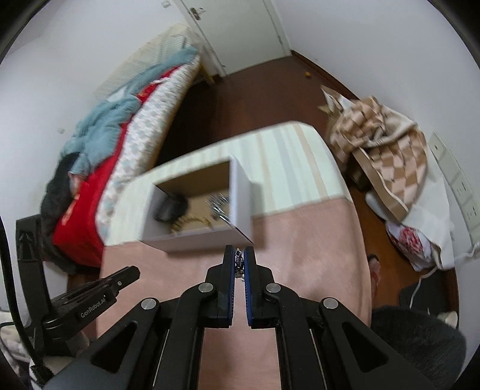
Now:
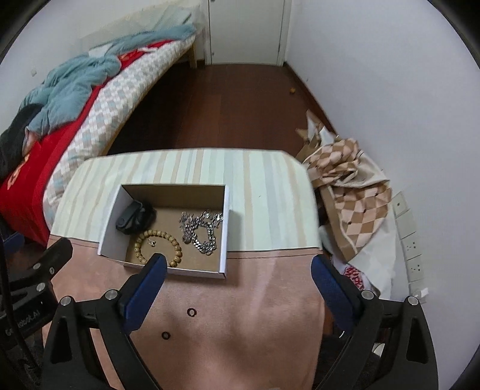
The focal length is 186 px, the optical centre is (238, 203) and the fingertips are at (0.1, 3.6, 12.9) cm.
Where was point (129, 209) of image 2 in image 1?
[165, 204]
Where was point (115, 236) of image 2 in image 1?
[154, 227]
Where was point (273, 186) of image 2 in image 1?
[286, 151]
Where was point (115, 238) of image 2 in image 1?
[154, 228]
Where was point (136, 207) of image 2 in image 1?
[170, 201]
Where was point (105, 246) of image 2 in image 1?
[146, 235]
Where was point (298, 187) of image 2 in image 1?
[309, 145]
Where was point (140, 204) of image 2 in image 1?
[173, 196]
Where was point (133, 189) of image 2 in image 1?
[164, 185]
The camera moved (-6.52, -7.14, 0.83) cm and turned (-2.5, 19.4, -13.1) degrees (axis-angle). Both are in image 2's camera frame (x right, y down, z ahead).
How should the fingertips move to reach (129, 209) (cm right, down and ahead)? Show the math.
Match in image 1: (165, 204)
Lens distortion: too large to triangulate
Estimated depth ~ 25.2 cm
Right of the camera ~ -16.9 cm
Down from the camera ~ 0.9 cm
From the fingertips = (right, down, depth) - fingertips = (-16.9, 0.9, 25.2) - (0.1, 3.6, 12.9) = (-17.0, -2.7, 12.3) cm
Would the fingertips close on that exact spot? no
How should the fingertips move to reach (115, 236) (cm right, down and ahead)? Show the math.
Match in image 1: (154, 227)
Lens distortion: too large to triangulate
Estimated depth ~ 23.6 cm
Right of the camera ~ -19.1 cm
Down from the camera ~ 5.0 cm
From the fingertips = (right, down, depth) - fingertips = (-19.1, 5.0, 23.6) - (0.1, 3.6, 12.9) = (-19.2, 1.4, 10.7) cm
Would the fingertips close on that exact spot? no
